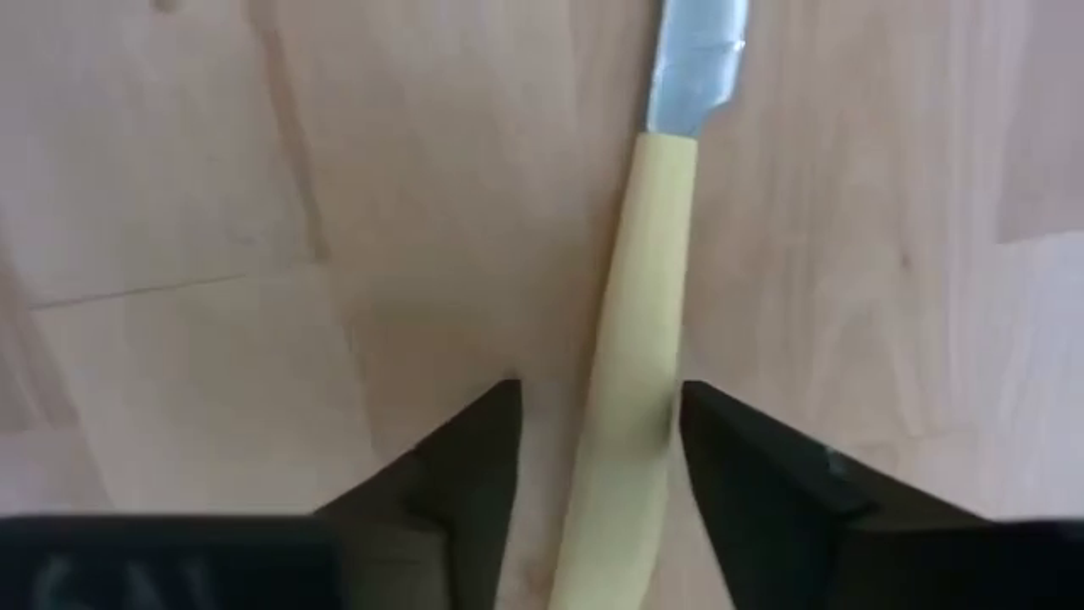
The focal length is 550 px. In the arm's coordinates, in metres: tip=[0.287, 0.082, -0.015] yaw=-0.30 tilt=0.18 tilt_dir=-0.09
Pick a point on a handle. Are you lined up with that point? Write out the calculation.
Handle: pixel (619, 480)
Going straight down, the gripper lands at: (597, 401)
Offset right in the picture ≈ 0.001 m
Offset up in the picture ≈ -0.010 m
Picture right, in the arm's axes = (cos(yaw), sin(yaw)) = (cos(-0.30), sin(-0.30)) = (0.955, -0.296)
Picture up, in the arm's axes = (-sin(yaw), cos(yaw)) = (0.296, 0.955)
Move = offset right × picture right + offset up × picture up = 0.001 × (0.955, -0.296) + (-0.010) × (0.296, 0.955) = (-0.002, -0.010) m
Goal = tip + move = (0.287, 0.082) + (-0.002, -0.010) = (0.285, 0.072) m
Distance to move = √((-0.002)² + (-0.010)²) = 0.010 m
Lined up (within 0.02 m)? 0.010 < 0.02, so yes
